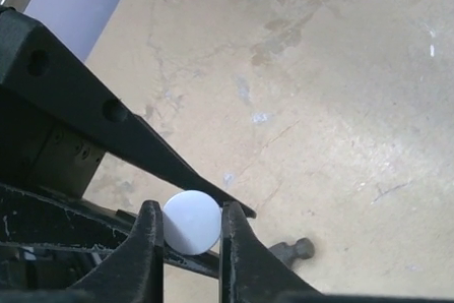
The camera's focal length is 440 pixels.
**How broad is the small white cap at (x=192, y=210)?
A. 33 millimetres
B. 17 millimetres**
B. 17 millimetres

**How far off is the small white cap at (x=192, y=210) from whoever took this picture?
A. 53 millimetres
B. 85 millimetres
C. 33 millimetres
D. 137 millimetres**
D. 137 millimetres

